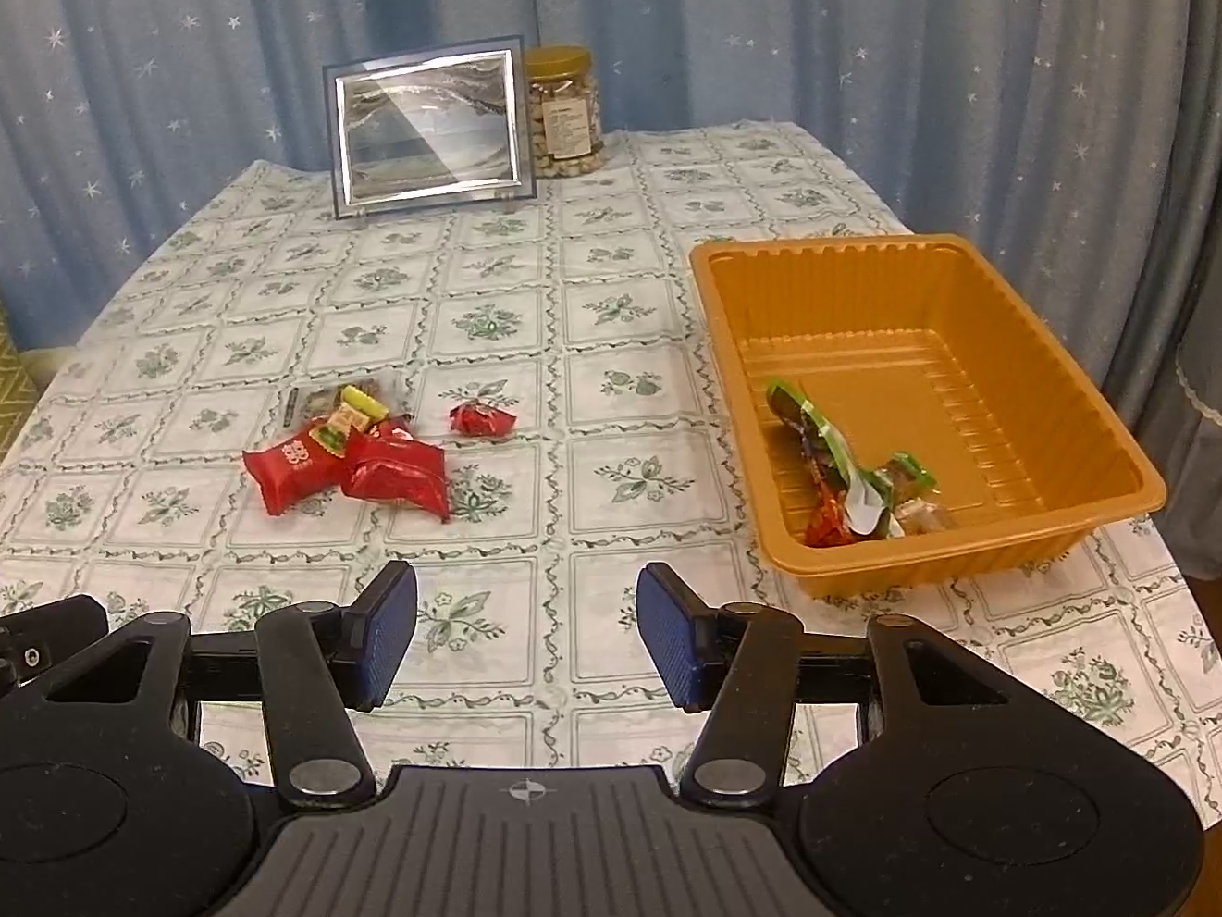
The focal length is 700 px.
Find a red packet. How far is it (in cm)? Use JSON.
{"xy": [299, 466], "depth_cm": 39.1}
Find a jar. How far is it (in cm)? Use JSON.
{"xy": [561, 82], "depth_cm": 68.5}
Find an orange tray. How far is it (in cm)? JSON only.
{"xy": [906, 337], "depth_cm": 43.9}
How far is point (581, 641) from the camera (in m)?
0.304
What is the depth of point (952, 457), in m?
0.351
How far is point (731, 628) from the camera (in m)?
0.095
